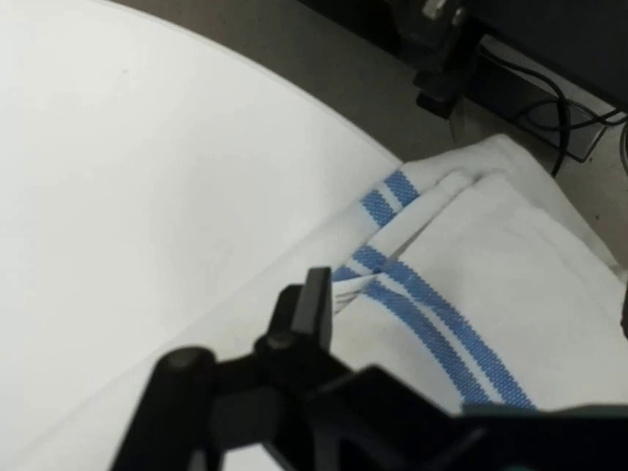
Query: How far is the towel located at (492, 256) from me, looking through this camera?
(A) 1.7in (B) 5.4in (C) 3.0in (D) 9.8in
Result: (D)
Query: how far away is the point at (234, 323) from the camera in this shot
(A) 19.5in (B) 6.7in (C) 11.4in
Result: (C)
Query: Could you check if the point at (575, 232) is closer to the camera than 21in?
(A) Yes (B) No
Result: (A)
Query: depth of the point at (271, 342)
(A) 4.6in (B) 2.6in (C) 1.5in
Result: (A)
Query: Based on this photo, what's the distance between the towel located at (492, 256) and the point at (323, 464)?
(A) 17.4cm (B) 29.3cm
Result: (A)
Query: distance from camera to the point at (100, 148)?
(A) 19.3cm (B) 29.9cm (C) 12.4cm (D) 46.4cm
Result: (B)
